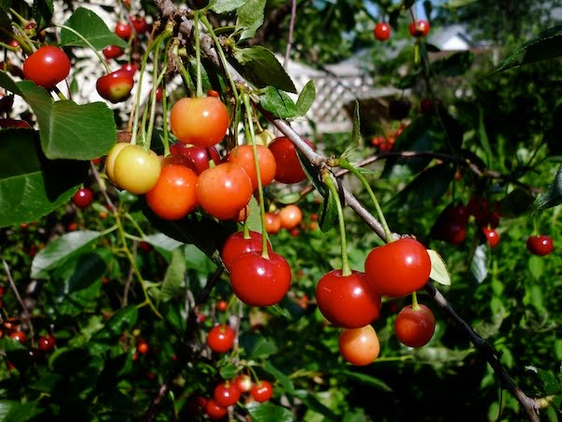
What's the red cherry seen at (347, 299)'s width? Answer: 2.1 cm
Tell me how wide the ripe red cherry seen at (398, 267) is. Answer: 1.9 cm
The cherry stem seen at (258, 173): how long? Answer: 5.1 cm
